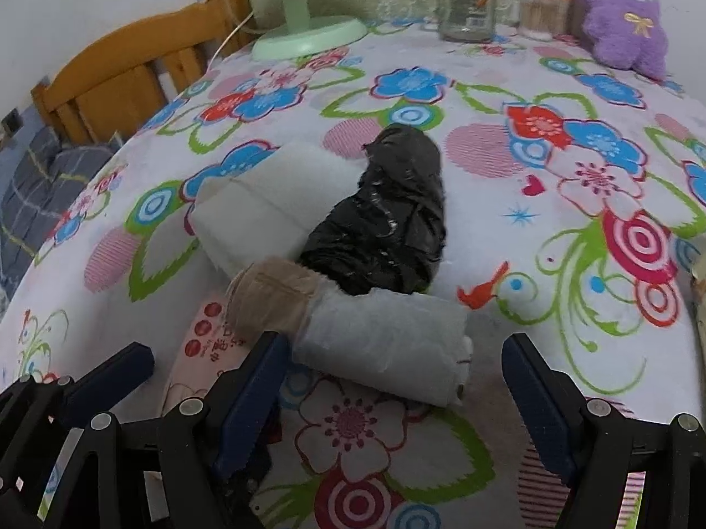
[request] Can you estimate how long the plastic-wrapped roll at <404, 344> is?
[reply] 55 mm
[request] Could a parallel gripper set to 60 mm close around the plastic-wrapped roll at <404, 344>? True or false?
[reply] true
